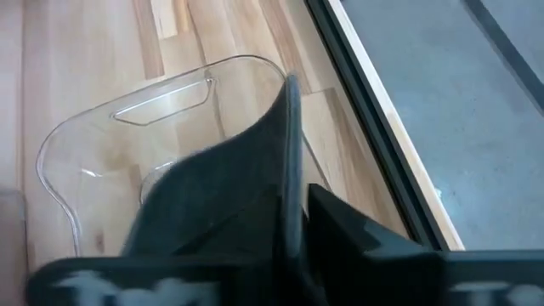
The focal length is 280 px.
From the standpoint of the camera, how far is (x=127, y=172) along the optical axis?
0.926ft

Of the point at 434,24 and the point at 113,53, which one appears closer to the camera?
the point at 113,53

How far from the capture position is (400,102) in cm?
120.6

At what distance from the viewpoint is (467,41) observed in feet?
4.24

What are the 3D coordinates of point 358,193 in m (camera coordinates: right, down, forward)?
(0.083, 0.040, 0.264)

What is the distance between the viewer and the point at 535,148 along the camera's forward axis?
1.13m

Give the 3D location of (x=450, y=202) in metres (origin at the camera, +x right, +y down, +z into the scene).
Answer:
(0.705, 0.200, 1.074)

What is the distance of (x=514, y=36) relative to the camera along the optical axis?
1.29m

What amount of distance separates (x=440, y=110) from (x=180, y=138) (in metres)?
1.23

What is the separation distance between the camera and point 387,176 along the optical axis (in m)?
0.27

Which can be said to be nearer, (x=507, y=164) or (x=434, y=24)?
(x=507, y=164)

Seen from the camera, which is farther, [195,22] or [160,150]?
[195,22]

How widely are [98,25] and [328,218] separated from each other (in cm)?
40.0

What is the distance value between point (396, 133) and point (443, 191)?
3.301ft

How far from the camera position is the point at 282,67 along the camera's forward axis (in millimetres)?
313

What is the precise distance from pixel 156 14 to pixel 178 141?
7.05 inches

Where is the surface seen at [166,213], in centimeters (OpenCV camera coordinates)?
(-7.3, 4.3, 19.3)

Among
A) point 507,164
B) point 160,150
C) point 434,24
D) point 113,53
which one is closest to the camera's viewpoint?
point 160,150

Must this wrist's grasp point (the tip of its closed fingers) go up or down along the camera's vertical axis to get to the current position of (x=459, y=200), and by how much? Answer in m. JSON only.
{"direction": "down", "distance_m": 0.172}

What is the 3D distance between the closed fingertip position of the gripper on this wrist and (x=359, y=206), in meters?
0.17

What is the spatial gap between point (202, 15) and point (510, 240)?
1.29 m

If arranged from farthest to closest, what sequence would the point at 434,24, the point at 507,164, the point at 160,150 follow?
1. the point at 434,24
2. the point at 507,164
3. the point at 160,150

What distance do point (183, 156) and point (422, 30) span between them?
1.45 meters

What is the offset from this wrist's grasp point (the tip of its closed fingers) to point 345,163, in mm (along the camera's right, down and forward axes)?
(63, -7, 165)

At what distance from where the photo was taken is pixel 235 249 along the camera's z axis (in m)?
0.06

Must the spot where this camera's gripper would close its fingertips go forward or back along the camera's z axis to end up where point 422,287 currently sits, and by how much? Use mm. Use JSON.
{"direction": "back", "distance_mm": 69}

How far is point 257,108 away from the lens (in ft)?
0.98
